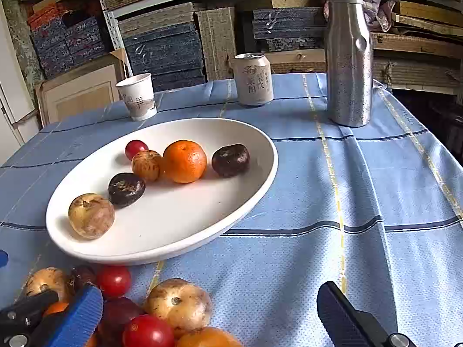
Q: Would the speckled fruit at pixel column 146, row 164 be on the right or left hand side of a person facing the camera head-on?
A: Right
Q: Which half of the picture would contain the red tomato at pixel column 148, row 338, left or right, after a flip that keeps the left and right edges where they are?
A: Left
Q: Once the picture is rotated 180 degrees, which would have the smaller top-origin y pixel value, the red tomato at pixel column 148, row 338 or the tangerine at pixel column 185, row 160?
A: The red tomato
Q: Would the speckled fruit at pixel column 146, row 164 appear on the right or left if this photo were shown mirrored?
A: Right
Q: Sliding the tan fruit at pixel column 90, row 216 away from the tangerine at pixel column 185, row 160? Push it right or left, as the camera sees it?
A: Left
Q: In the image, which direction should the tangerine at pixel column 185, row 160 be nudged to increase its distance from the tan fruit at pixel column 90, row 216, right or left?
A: Right
